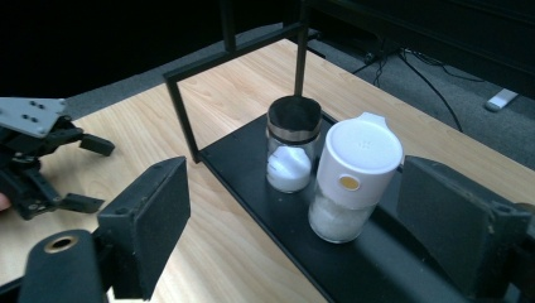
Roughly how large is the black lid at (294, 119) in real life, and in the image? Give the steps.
Actual size ≈ 5.2 cm
Edge pixels: (268, 119), (321, 119)
Size in the image = 321 - 268 = 53 px
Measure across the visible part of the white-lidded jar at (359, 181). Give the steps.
Actual size ≈ 5.4 cm
Edge pixels: (321, 160), (381, 193)
Size in the image = √((381 - 321)² + (193 - 160)²) = 68 px
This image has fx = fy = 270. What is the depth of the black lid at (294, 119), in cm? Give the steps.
Distance = focal length × actual size / size in the image = 270 × 5.2 / 53 = 26.5 cm
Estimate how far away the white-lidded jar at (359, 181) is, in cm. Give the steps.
Distance = focal length × actual size / size in the image = 270 × 5.4 / 68 = 21.4 cm
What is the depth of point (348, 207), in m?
0.231
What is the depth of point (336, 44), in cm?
183.0
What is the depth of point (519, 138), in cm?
128.2
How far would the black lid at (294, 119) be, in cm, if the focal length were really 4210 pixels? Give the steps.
Distance = focal length × actual size / size in the image = 4210 × 5.2 / 53 = 413.1 cm
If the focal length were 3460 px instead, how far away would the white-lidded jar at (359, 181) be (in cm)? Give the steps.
Distance = focal length × actual size / size in the image = 3460 × 5.4 / 68 = 274.8 cm
